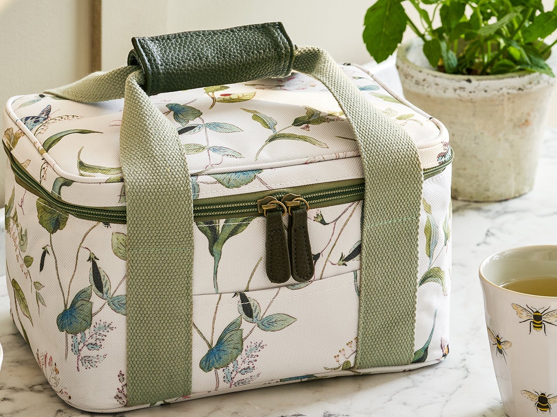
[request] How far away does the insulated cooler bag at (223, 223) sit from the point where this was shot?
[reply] It's roughly 0.718m from the lens.
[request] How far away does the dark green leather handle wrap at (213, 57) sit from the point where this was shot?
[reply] It's roughly 0.767m from the lens.
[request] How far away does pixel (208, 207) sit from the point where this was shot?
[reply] It's roughly 0.713m from the lens.
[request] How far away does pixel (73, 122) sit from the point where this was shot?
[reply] It's roughly 0.749m from the lens.
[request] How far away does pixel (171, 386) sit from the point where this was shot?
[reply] It's roughly 0.742m from the lens.
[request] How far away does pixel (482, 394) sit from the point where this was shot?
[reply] It's roughly 0.779m from the lens.
